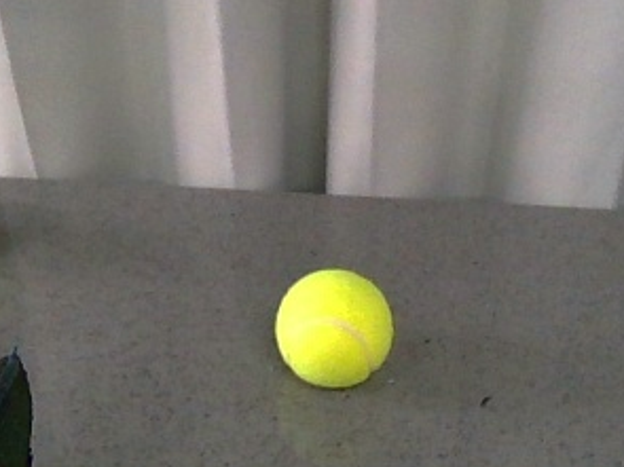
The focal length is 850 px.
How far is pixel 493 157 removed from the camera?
70.3 cm

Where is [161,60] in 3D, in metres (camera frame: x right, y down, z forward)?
(-0.120, -0.139, 0.665)

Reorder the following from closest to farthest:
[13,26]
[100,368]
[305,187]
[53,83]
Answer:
[100,368]
[13,26]
[53,83]
[305,187]

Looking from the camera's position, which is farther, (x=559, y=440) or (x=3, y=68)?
(x=3, y=68)

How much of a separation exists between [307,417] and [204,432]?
0.058 m

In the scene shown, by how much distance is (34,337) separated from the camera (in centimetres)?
53.5

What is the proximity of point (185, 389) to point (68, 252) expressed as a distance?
0.592 ft

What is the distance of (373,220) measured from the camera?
0.669 meters

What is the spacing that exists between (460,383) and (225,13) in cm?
30.8

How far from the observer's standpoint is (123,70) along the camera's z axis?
2.230ft

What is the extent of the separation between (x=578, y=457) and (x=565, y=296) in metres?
0.151

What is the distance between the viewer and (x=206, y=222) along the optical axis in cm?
66.3

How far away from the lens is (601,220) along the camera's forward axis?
2.216 ft

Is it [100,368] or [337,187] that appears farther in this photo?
[337,187]

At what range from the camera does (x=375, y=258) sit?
0.623 m

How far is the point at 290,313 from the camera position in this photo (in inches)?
18.83

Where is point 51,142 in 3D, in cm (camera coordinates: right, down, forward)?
(-21.5, -7.5, 69.0)

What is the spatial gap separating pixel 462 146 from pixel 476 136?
0.048 ft

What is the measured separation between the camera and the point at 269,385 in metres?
0.500

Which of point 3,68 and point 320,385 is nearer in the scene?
point 320,385

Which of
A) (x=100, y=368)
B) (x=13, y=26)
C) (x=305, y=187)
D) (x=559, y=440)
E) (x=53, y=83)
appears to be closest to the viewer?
(x=559, y=440)

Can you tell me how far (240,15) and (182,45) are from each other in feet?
0.185

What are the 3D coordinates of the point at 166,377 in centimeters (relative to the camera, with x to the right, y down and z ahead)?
(-8.7, 8.5, 50.4)
